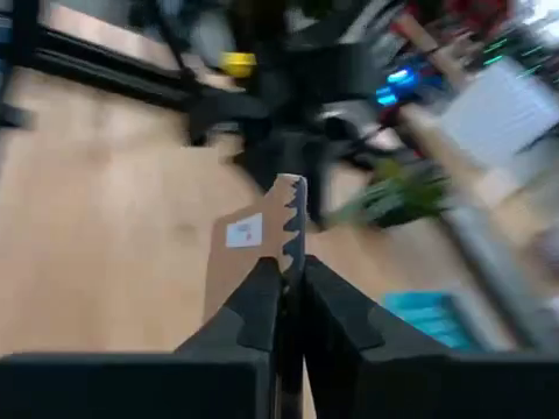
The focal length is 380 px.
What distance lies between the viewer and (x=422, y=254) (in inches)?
25.77

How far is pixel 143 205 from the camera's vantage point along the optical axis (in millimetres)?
385

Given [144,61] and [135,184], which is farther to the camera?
[144,61]

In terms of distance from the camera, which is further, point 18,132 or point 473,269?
point 473,269

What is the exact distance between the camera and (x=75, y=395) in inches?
1.31

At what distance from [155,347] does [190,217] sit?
15.2 cm

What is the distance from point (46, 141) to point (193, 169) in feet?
0.539

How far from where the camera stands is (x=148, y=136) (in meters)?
0.456

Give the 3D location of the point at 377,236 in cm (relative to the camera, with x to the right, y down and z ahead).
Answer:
(15.5, 4.3, 61.0)

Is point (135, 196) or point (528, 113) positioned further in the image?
point (528, 113)

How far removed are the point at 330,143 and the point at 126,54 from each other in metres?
0.358

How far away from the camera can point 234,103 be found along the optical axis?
9.56 inches

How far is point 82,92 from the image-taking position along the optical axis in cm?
43.9

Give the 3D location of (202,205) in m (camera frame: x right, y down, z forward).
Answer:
(-0.090, -0.005, 0.433)

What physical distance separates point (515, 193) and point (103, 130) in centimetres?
55.6

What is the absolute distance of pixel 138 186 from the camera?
1.298 feet

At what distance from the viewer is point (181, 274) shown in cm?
35.7
